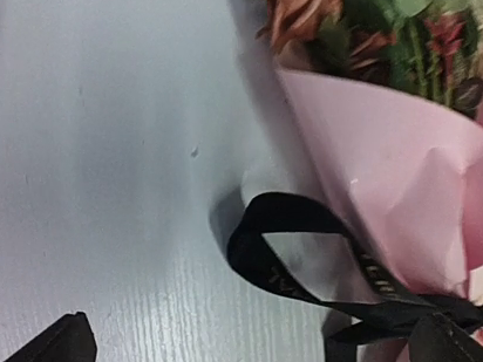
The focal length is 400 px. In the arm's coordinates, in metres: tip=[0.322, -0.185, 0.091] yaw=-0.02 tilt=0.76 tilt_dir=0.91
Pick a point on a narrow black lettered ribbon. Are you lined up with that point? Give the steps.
Narrow black lettered ribbon: pixel (278, 266)
Going straight down, the gripper lands at: (155, 271)
Gap right in the picture ≈ 0.060 m
Gap up in the picture ≈ 0.000 m
Picture right, in the arm's axes = (cos(yaw), sin(yaw)) = (cos(-0.02), sin(-0.02)) = (1.000, -0.020)
Picture up, in the arm's axes = (-sin(yaw), cos(yaw)) = (0.020, 1.000)
Move = gap right · picture right + gap up · picture up = 0.060 · (1.000, -0.020) + 0.000 · (0.020, 1.000) = (0.060, -0.001) m
Goal = tip + move = (0.322, -0.185) + (0.060, -0.001) = (0.382, -0.186) m
Distance to move = √(0.060² + (-0.001)²) = 0.060 m
Lined up (within 0.02 m)? 0.060 ≥ 0.02, so no
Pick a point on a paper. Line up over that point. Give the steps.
Paper: pixel (408, 168)
Going straight down, the gripper lands at: (155, 271)
Gap right in the picture ≈ 0.114 m
Gap up in the picture ≈ 0.049 m
Picture right, in the arm's axes = (cos(yaw), sin(yaw)) = (cos(-0.02), sin(-0.02)) = (1.000, -0.020)
Picture up, in the arm's axes = (-sin(yaw), cos(yaw)) = (0.020, 1.000)
Move = gap right · picture right + gap up · picture up = 0.114 · (1.000, -0.020) + 0.049 · (0.020, 1.000) = (0.115, 0.047) m
Goal = tip + move = (0.322, -0.185) + (0.115, 0.047) = (0.437, -0.138) m
Distance to move = √(0.115² + 0.047²) = 0.124 m
Lined up before the move (within 0.02 m)? 0.124 ≥ 0.02, so no
